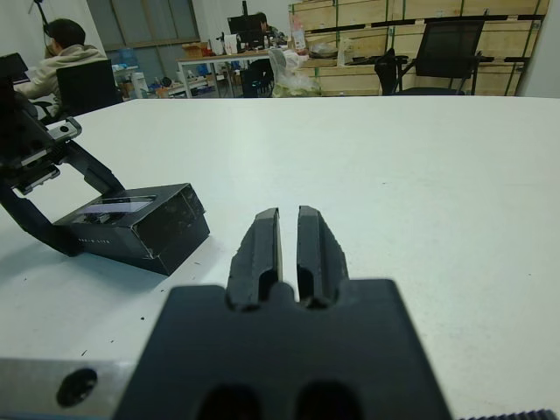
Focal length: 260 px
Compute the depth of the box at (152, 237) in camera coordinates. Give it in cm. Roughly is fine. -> ~17 cm
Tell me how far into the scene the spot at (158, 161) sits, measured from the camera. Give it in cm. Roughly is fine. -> ~37 cm
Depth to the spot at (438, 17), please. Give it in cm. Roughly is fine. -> ~206 cm
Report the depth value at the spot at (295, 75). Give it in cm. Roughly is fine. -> ~245 cm
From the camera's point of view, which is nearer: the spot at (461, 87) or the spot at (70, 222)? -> the spot at (70, 222)
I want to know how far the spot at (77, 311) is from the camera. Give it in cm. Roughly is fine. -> ~16 cm
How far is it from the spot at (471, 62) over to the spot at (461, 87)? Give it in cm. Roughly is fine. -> ~18 cm
